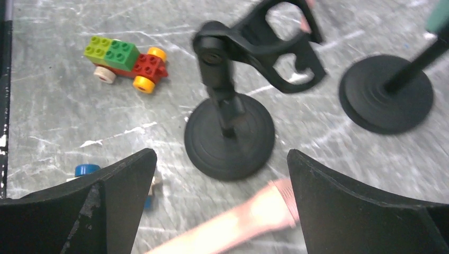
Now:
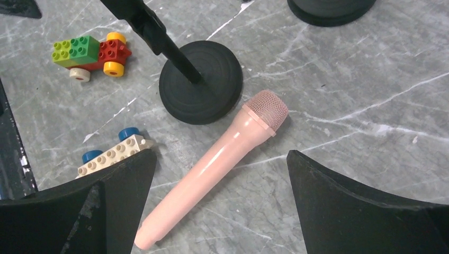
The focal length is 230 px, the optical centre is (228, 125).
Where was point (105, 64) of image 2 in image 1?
[137, 77]
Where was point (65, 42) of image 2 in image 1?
[106, 40]
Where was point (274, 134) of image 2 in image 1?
[294, 226]
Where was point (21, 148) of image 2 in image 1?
[5, 125]
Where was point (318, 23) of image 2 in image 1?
[361, 124]
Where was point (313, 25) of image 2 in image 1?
[355, 123]
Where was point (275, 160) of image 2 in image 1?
[280, 246]
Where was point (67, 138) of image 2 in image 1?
[64, 135]
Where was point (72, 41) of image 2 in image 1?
[114, 42]
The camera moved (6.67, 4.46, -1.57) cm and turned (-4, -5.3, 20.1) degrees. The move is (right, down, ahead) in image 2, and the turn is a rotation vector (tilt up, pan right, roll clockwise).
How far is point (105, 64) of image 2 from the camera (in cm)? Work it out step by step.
Same point in image 1: (137, 77)
Lens distortion: small
Without the rotation = (137, 77) rotated by (4, 5.3, -20.1) degrees = (146, 92)
Parallax in x = 146 − 105 = 41 px
Pixels from centre = 146 − 228 = -82 px
Depth = (focal length × move right − pixels from centre × move ahead) ÷ parallax = (230 × 6.67 − (-82) × (-1.57)) ÷ 41 = (1534.1 − 128.74) ÷ 41 = 1405.36 ÷ 41 = 34.3 cm
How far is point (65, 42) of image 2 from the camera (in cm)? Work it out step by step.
Same point in image 1: (106, 40)
Lens distortion: small
Without the rotation = (106, 40) rotated by (4, 5.3, -20.1) degrees = (106, 69)
Parallax in x = 106 − 65 = 41 px
Pixels from centre = 106 − 228 = -122 px
Depth = (focal length × move right − pixels from centre × move ahead) ÷ parallax = (230 × 6.67 − (-122) × (-1.57)) ÷ 41 = (1534.1 − 191.54) ÷ 41 = 1342.56 ÷ 41 = 32.7 cm
